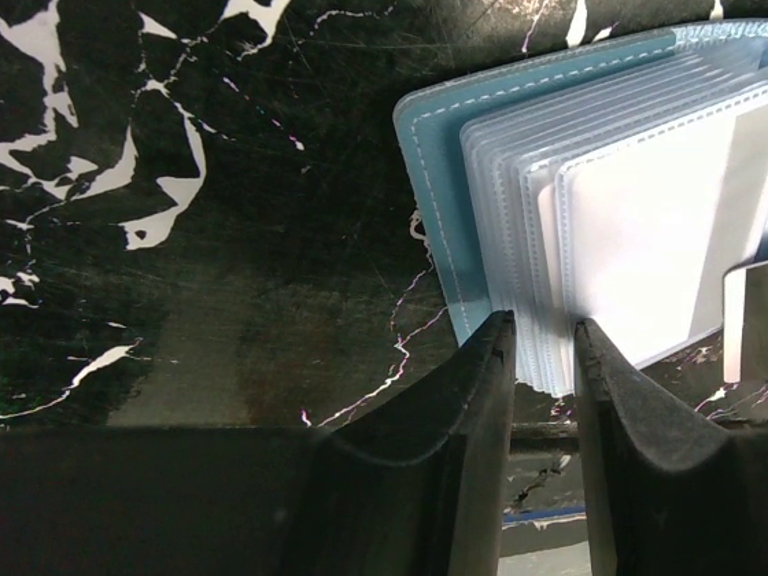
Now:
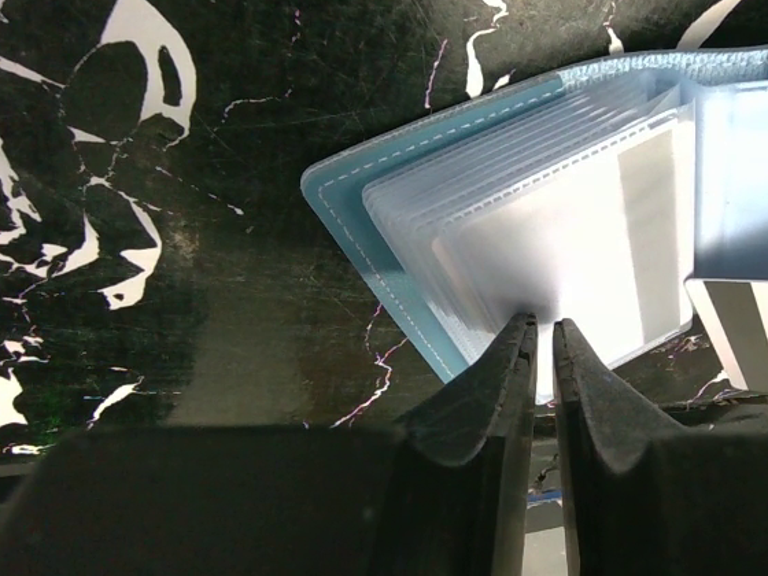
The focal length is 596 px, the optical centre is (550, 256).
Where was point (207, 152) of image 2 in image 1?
[284, 69]
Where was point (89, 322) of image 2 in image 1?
[99, 263]
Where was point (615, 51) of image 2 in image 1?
[715, 18]
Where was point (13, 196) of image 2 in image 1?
[52, 91]
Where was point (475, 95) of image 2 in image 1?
[575, 44]
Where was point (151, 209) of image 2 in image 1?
[205, 129]
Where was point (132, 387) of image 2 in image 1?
[126, 349]
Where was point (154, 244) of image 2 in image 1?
[197, 174]
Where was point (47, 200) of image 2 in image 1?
[91, 102]
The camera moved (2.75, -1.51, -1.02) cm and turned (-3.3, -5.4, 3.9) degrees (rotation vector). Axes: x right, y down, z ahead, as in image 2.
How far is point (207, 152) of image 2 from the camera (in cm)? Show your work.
Match in image 1: (284, 69)
Lens distortion: small
Without the rotation = (284, 69) rotated by (3.3, 5.4, -3.9) degrees = (332, 55)
Parallax in x = 332 - 207 = 125 px
Pixels from centre = 332 - 550 = -218 px
Depth = (focal length × move right - pixels from centre × move ahead) / parallax = (596 × 2.75 - (-218) × (-1.02)) / 125 = (1639 - 222.36) / 125 = 1416.64 / 125 = 11.3 cm
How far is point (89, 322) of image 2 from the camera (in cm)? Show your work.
Match in image 1: (99, 263)
Lens distortion: small
Without the rotation = (99, 263) rotated by (3.3, 5.4, -3.9) degrees = (182, 256)
Parallax in x = 182 - 89 = 93 px
Pixels from centre = 182 - 550 = -368 px
Depth = (focal length × move right - pixels from centre × move ahead) / parallax = (596 × 2.75 - (-368) × (-1.02)) / 93 = (1639 - 375.36) / 93 = 1263.64 / 93 = 13.6 cm
